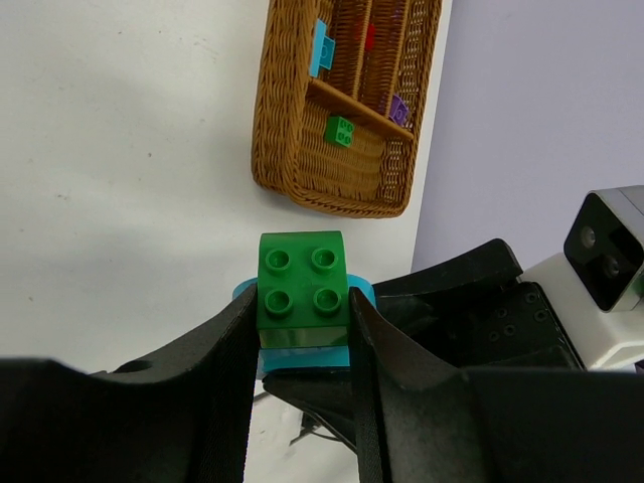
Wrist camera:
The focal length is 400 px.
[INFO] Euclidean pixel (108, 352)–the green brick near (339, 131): 354mm
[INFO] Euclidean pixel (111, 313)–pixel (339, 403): 249mm
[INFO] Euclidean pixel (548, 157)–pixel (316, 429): 630mm
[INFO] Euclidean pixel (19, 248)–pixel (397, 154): 498mm
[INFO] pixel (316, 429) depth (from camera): 652mm
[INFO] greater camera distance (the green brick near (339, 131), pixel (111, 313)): the green brick near (339, 131)
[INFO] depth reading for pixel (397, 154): 616mm
